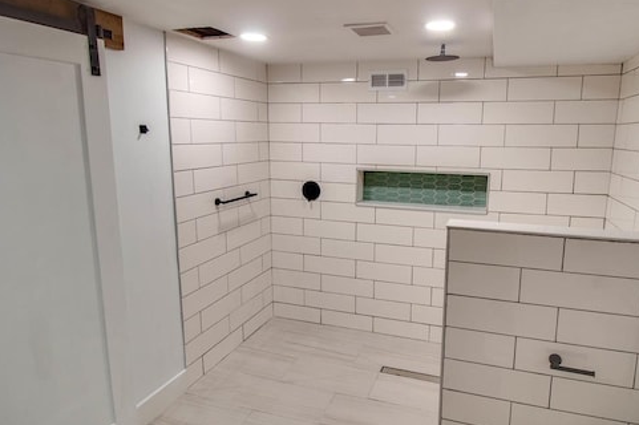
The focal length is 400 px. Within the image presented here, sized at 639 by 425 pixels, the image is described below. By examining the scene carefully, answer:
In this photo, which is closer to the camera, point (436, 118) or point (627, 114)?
point (627, 114)

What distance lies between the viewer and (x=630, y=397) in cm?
133

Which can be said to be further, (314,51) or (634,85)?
(314,51)

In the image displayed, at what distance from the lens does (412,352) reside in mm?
2797

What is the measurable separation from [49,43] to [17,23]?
0.10m

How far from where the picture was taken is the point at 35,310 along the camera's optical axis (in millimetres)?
1587

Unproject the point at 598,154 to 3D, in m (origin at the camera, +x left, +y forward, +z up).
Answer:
(-1.69, 2.26, 0.35)

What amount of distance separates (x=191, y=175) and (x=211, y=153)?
225 mm

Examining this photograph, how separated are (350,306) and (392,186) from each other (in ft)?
3.25

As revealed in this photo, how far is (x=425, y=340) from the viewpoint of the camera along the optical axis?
2910 millimetres

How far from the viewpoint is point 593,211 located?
7.65 feet

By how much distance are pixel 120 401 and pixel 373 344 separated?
1641 mm

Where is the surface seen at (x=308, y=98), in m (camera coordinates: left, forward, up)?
(0.07, 2.96, 0.84)

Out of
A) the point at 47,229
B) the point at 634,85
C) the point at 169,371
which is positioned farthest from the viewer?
the point at 169,371

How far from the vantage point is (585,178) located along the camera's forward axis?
2317 mm

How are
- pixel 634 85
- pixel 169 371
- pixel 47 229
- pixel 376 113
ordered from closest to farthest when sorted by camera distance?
pixel 47 229 < pixel 634 85 < pixel 169 371 < pixel 376 113

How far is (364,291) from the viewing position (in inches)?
120

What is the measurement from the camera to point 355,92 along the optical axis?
2.82 meters

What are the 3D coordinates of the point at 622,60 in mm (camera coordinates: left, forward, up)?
(-1688, 2063, 848)

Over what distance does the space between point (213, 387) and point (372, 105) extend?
2103 millimetres

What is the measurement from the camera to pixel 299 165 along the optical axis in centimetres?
308

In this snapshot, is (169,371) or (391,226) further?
(391,226)

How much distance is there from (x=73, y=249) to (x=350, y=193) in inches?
69.8
